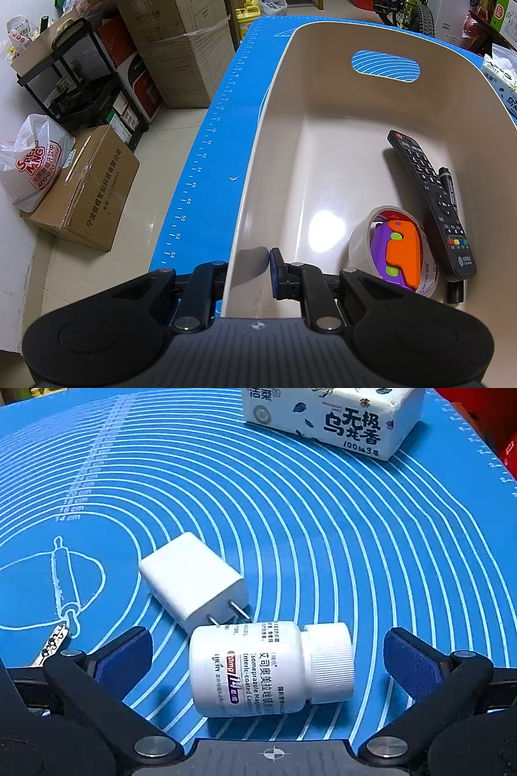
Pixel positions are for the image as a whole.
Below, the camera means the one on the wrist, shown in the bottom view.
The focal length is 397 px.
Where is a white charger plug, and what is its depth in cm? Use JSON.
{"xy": [192, 580], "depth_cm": 18.2}
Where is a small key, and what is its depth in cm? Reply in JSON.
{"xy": [55, 640], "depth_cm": 17.9}
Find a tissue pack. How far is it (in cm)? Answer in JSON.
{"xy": [334, 408], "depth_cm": 27.2}
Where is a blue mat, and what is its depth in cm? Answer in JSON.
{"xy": [329, 530], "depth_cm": 23.4}
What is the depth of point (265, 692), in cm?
13.4
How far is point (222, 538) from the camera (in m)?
0.234
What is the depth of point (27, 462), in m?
0.322
